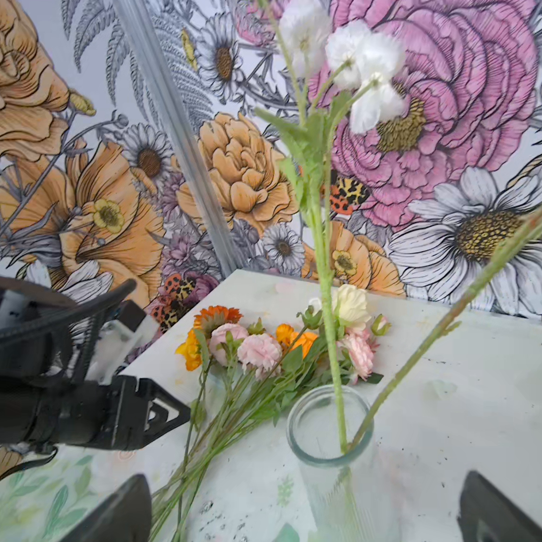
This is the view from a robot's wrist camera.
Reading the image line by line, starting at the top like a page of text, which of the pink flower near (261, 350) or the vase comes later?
the vase
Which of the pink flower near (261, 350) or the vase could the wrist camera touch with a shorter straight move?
the vase
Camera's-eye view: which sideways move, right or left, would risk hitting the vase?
right
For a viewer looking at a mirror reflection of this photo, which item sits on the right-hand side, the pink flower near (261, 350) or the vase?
the pink flower
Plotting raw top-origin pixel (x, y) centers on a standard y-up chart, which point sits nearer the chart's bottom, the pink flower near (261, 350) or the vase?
the pink flower
